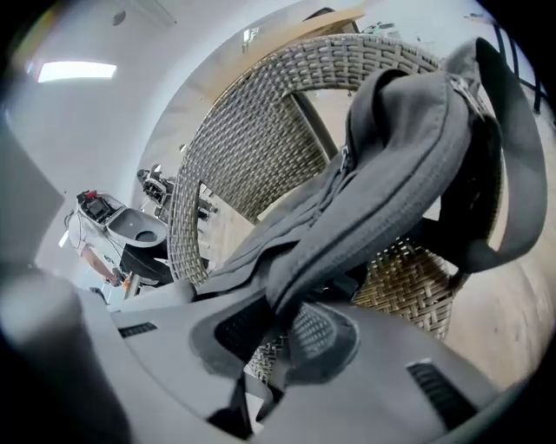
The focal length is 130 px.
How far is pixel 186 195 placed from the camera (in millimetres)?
286

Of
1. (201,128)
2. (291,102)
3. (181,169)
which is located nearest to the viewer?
(291,102)

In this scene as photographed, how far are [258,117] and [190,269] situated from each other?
374mm

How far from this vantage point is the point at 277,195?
12.77 inches

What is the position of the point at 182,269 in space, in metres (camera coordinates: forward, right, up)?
(0.268, -0.238, -0.116)

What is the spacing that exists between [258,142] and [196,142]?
152 mm

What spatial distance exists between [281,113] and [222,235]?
5.261 ft

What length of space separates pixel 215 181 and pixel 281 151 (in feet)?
0.573

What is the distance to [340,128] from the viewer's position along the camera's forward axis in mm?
1088

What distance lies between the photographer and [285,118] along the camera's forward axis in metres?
0.203

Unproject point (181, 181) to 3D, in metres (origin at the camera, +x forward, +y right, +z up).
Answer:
(0.276, -0.248, 0.102)

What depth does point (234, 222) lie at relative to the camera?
1510 millimetres

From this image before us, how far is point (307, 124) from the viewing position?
8.07 inches

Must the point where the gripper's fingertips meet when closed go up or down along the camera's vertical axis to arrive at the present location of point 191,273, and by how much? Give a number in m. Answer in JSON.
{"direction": "down", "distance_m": 0.074}

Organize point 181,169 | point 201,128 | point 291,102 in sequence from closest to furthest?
point 291,102
point 201,128
point 181,169

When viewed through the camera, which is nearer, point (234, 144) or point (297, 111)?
point (297, 111)

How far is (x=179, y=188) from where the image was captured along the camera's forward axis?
0.915ft

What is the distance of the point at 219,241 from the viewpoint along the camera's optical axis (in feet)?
5.191

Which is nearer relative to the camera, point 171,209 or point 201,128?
point 201,128

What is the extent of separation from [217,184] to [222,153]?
0.251 ft

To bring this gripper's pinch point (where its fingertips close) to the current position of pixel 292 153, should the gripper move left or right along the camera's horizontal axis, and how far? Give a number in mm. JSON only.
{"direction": "right", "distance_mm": 33}

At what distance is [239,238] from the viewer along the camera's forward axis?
1262mm

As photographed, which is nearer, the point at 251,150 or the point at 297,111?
the point at 297,111

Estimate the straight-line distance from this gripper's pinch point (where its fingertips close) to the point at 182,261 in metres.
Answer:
0.292

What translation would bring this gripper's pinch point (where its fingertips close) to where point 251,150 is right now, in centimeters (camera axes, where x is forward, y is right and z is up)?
(15.3, -5.4, 20.9)

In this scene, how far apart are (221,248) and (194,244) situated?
1251 mm

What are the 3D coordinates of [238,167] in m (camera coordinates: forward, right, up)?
(0.283, -0.096, 0.127)
